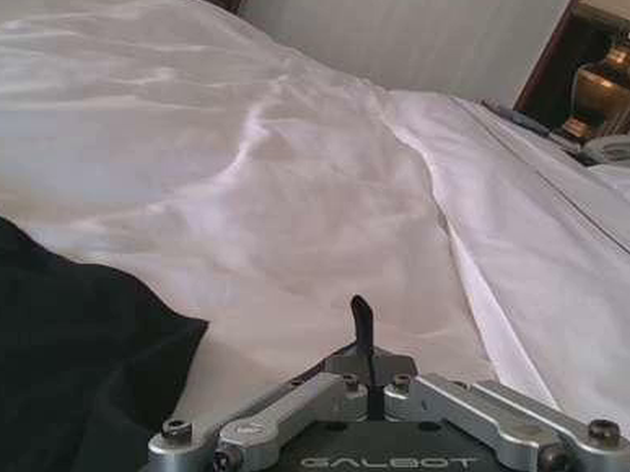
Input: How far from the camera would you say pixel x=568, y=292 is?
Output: around 50.7 cm
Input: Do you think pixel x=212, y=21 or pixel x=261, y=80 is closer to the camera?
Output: pixel x=261, y=80
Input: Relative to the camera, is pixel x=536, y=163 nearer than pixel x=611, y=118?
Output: yes
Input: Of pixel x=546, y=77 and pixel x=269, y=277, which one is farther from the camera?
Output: pixel x=546, y=77
